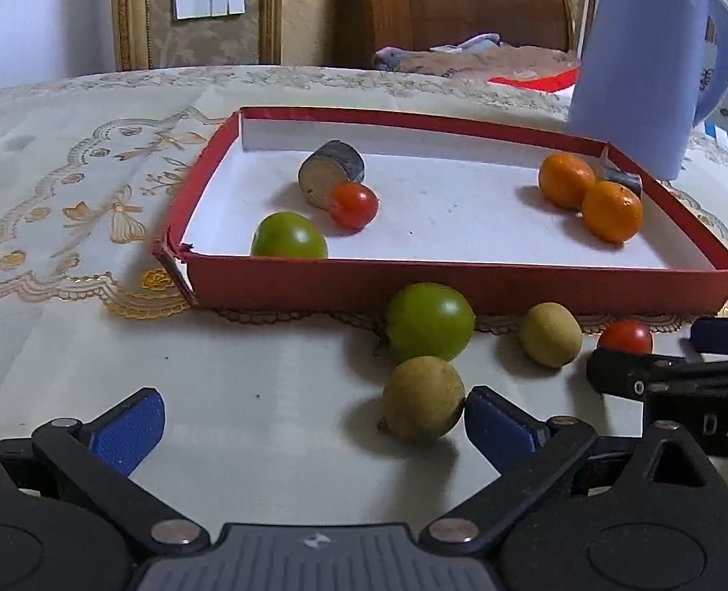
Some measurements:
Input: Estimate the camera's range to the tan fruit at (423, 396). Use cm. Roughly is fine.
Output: 15 cm
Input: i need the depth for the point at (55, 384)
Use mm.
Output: 151 mm
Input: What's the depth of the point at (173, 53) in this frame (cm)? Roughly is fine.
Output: 81 cm
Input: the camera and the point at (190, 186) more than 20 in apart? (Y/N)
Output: N
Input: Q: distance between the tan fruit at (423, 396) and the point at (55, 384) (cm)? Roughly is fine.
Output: 14 cm
